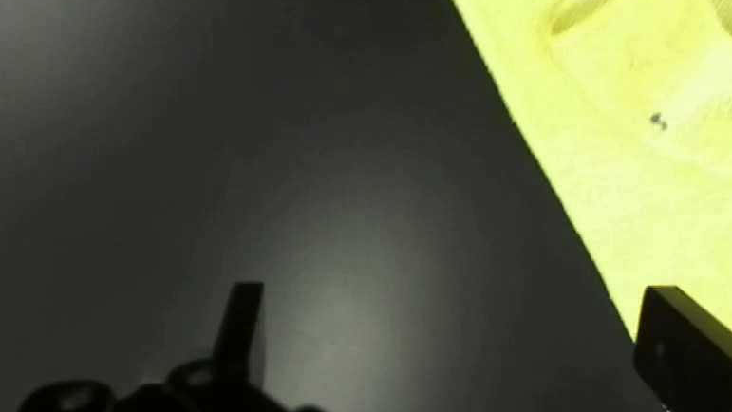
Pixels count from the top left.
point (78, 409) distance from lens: 0.100m
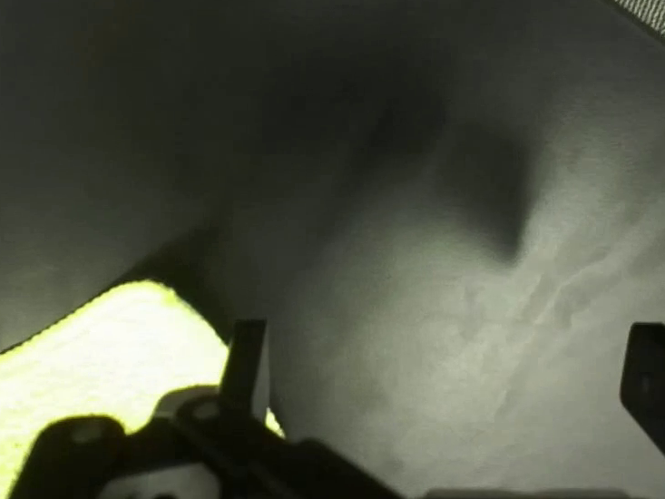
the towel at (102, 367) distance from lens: 0.195m
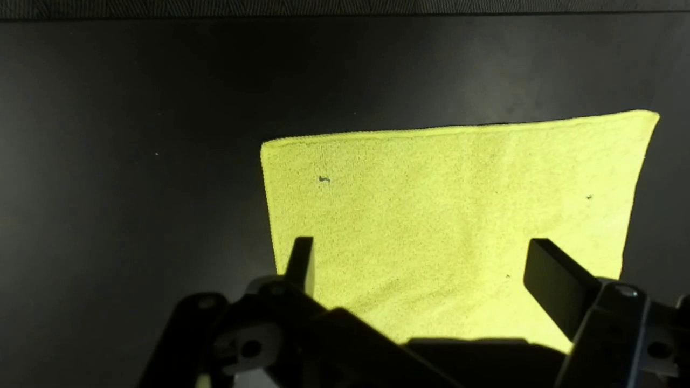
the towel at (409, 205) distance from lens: 0.345m
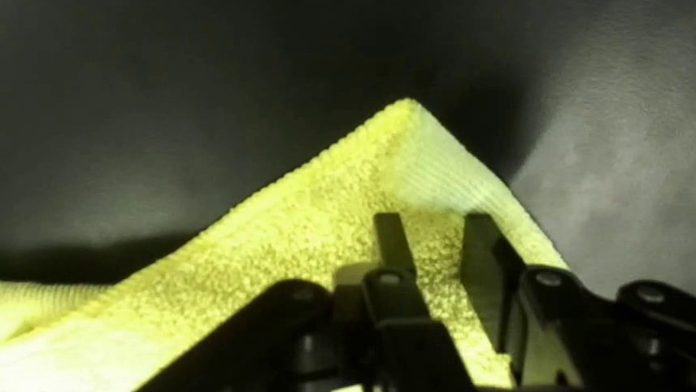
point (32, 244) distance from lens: 0.184m
